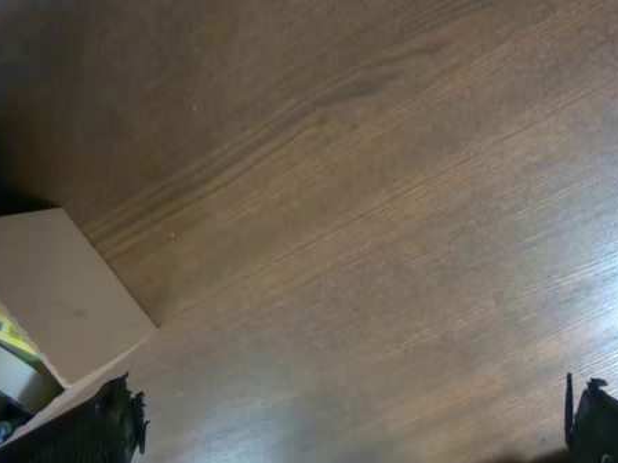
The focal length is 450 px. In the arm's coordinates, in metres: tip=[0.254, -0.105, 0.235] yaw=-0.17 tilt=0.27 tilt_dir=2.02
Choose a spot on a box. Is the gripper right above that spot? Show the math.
Box: pixel (26, 255)
Where the gripper would land: (411, 226)
Offset right in the picture: about -0.275 m
Offset up in the picture: about -0.022 m
Picture right, in the arm's axes = (cos(yaw), sin(yaw)) = (cos(-0.17), sin(-0.17)) = (0.986, -0.169)
Picture up, in the arm's axes = (-sin(yaw), cos(yaw)) = (0.169, 0.986)
Move = offset right * picture right + offset up * picture up = -0.275 * (0.986, -0.169) + (-0.022) * (0.169, 0.986) = (-0.275, 0.025) m
Goal = tip + move = (0.254, -0.105) + (-0.275, 0.025) = (-0.021, -0.080) m
Distance to move = sqrt((-0.275)^2 + 0.025^2) = 0.276 m
Lined up (within 0.02 m)? 0.276 >= 0.02, so no
